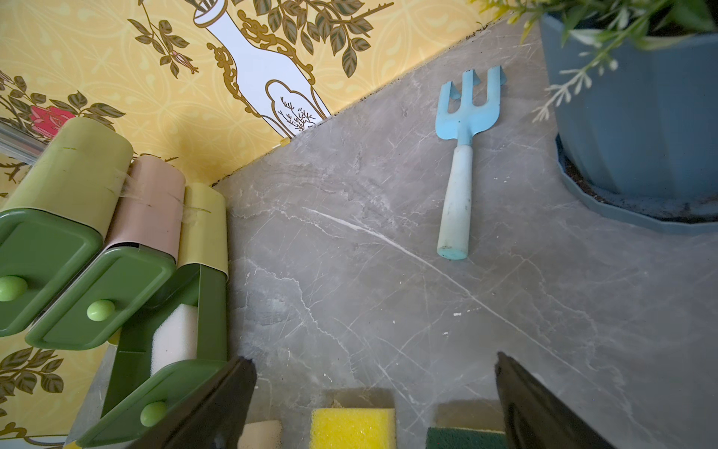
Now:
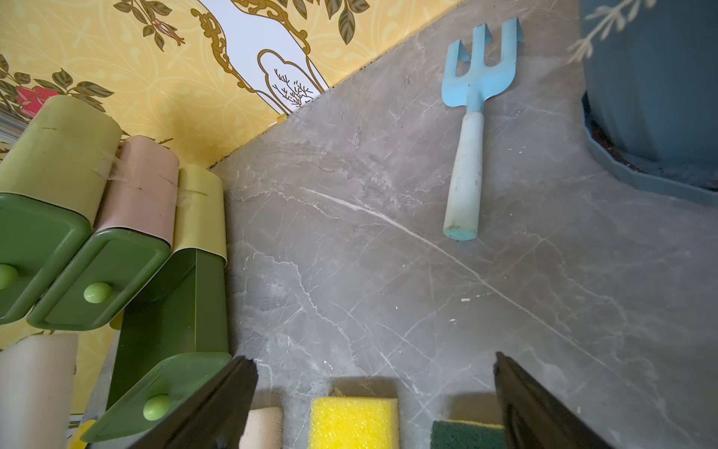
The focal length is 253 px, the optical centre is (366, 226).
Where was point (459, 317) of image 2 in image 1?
[451, 330]
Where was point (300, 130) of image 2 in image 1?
[303, 153]
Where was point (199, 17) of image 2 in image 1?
[213, 50]
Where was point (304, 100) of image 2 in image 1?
[307, 125]
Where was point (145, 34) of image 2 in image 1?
[162, 63]
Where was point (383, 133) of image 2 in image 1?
[382, 159]
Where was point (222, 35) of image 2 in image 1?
[234, 66]
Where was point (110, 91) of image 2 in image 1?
[122, 112]
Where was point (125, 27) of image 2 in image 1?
[144, 57]
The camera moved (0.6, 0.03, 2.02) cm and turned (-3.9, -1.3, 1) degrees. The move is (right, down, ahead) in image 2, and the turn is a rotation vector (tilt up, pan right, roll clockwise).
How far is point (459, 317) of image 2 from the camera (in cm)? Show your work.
In image 1: (451, 330)
Lens distortion: small
With the camera's turn undone = (451, 330) rotated by (3.9, 1.3, -1) degrees = (457, 310)
Shift in y = 310 - 317 = -7 px, too small to triangulate
Estimated depth ≈ 19.1 cm
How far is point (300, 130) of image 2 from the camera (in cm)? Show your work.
In image 1: (303, 153)
Lens distortion: small
With the camera's turn undone = (303, 153) rotated by (3.9, 1.3, -1) degrees = (306, 135)
Shift in x = 306 - 300 = 6 px, too small to triangulate
Estimated depth ≈ 42.6 cm
